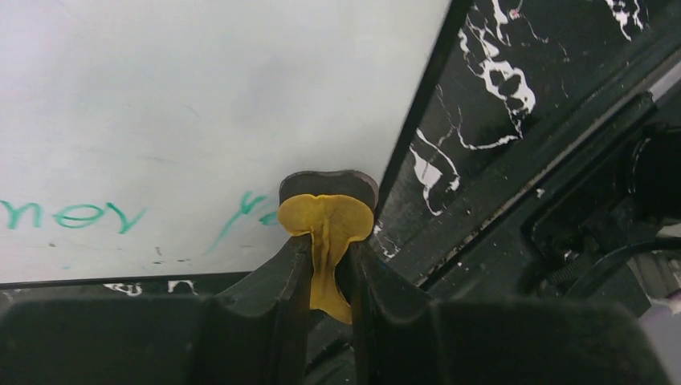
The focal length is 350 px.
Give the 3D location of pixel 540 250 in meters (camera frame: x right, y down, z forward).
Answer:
(0.136, 0.036, 0.228)

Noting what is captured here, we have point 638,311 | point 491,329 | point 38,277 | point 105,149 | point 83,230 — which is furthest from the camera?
point 638,311

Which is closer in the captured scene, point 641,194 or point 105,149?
point 105,149

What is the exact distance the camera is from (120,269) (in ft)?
0.56

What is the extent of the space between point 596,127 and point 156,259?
0.928ft

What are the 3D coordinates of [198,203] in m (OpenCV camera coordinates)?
(-0.054, 0.003, 0.138)

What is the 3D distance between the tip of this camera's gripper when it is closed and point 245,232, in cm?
3.8

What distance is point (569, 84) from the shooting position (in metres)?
0.22

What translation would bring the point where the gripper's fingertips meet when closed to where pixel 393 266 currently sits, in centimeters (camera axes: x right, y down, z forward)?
(3.8, 2.5, 6.2)

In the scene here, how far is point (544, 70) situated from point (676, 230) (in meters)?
0.14

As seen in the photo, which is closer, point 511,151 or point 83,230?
point 83,230

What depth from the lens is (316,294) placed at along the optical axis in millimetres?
132

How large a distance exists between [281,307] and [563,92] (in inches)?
9.40

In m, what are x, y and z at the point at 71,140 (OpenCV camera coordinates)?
(-0.082, -0.017, 0.107)

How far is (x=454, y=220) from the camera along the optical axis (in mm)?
216

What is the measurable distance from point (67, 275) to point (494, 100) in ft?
0.83

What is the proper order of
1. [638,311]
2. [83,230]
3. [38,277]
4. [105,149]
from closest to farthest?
[105,149] < [83,230] < [38,277] < [638,311]

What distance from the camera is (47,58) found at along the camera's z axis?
0.09 meters

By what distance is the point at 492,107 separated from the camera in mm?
213

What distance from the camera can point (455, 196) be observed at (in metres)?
0.21

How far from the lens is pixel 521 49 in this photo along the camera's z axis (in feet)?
0.70

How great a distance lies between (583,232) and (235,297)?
243 millimetres

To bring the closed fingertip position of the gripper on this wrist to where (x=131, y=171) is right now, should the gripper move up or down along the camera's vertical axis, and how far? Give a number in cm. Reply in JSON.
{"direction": "up", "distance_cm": 2.6}

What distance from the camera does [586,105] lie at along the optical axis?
0.752ft

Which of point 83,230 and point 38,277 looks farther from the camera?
point 38,277

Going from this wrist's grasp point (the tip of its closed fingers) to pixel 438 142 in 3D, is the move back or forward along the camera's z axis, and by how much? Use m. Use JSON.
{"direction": "forward", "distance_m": 0.059}

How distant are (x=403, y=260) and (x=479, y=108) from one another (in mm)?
104
